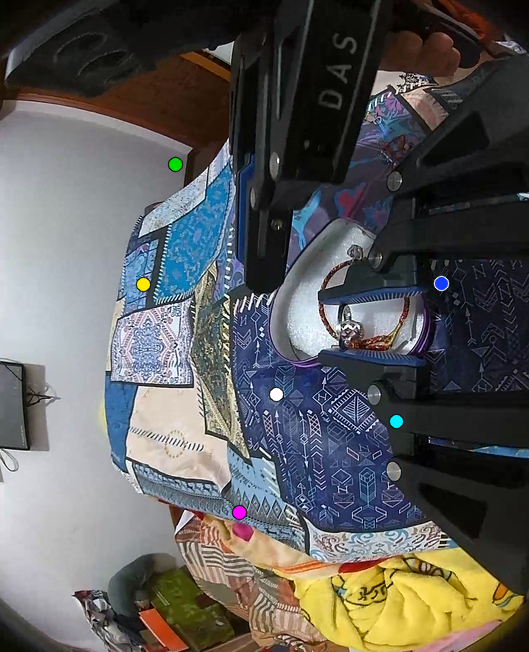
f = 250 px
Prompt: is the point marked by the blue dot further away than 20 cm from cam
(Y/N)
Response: N

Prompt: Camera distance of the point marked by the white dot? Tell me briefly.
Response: 18.5 cm or so.

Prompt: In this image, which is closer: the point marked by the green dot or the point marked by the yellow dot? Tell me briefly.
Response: Looks like the point marked by the yellow dot.

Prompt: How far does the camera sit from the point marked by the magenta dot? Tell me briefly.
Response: Estimated at 23.9 cm.

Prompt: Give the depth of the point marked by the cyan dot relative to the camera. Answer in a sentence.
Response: It's 6.5 cm away.

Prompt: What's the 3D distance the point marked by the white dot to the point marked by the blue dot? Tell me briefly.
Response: Looks like 14.1 cm.

